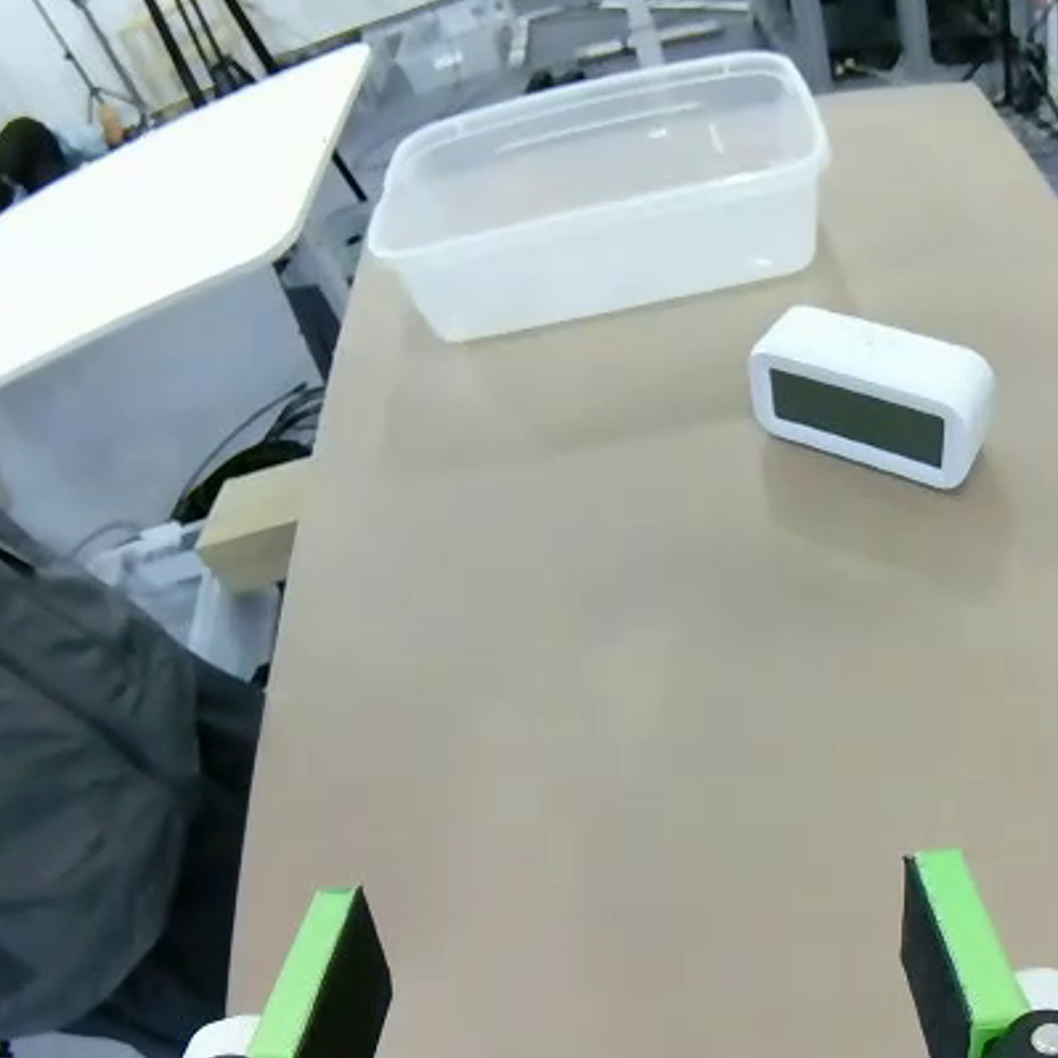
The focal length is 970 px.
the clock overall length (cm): 14.1
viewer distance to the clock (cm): 50.3
